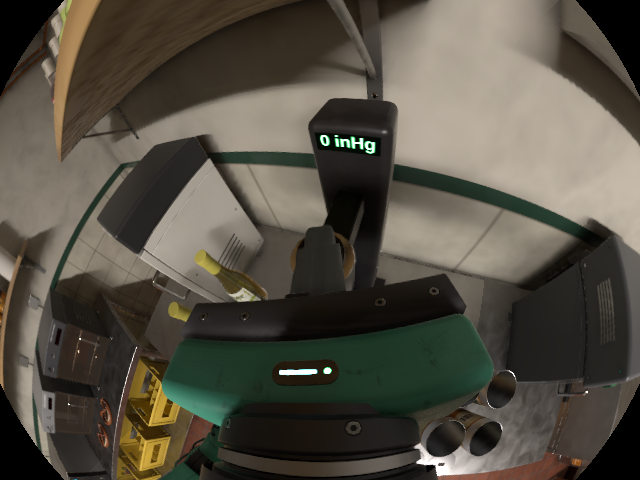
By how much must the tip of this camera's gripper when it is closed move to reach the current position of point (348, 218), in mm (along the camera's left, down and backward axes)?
(-27, -19, -41)

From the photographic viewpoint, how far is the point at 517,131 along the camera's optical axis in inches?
7.27

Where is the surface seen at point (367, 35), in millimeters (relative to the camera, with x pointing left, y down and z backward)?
(-60, -259, -173)

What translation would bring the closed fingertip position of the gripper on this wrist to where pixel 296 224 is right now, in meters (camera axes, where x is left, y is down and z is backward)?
(0.077, -0.048, -0.515)

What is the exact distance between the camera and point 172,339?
22.68 inches

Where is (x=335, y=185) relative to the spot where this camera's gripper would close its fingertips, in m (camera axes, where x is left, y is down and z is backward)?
(-0.016, -0.058, -0.063)

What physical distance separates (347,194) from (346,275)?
96 mm

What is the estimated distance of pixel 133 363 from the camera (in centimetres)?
53.9

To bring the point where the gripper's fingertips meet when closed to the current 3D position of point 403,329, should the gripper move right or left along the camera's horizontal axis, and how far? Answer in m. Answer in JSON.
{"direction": "right", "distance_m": 0.025}

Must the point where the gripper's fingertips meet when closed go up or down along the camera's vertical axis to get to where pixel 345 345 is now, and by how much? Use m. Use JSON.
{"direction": "down", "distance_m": 0.033}

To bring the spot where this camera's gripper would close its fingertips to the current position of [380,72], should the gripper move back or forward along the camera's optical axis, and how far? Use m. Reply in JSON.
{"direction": "forward", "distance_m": 0.051}

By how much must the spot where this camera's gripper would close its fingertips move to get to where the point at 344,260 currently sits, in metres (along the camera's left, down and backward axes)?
(-0.019, 0.019, -0.002)

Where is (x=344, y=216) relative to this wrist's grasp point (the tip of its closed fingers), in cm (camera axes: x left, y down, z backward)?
(-2.4, -2.1, -4.3)

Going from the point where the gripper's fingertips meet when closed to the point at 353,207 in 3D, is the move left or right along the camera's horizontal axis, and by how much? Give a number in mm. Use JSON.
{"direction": "right", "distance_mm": 33}

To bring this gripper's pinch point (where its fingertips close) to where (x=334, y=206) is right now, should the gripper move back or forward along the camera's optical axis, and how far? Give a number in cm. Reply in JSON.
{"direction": "forward", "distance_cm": 5.1}

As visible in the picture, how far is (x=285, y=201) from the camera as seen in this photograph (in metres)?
0.59

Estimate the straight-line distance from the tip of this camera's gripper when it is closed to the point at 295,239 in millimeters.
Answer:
554

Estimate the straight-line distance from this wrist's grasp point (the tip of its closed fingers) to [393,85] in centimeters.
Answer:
24.6

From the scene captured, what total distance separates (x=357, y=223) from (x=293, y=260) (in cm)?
8.0

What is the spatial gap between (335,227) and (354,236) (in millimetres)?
27
